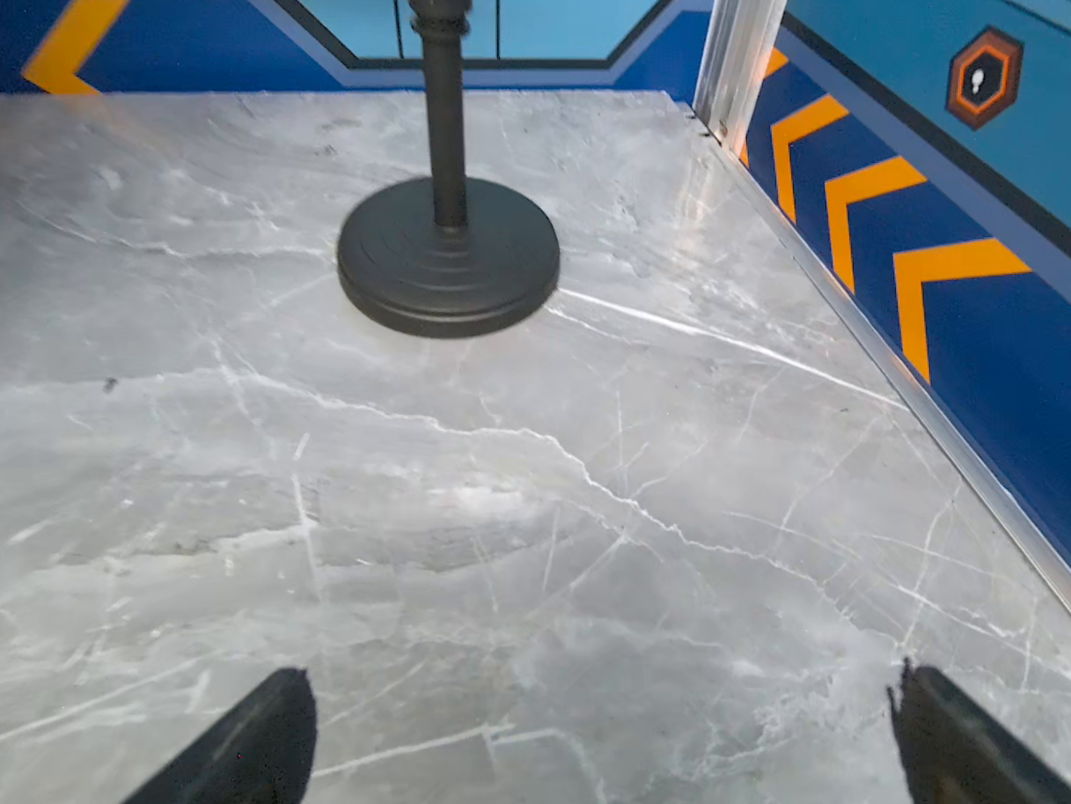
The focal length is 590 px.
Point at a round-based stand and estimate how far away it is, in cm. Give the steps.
Location: (433, 281)
Edges: (337, 258), (559, 258)
Apparent span = 559 - 337 = 222 px
Actual span ≈ 10.9 cm
Distance = focal length * actual span / apparent span = 590 * 10.9 / 222 = 29.0 cm
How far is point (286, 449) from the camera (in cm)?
23.3
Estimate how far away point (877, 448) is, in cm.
27.5
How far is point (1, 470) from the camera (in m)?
0.212
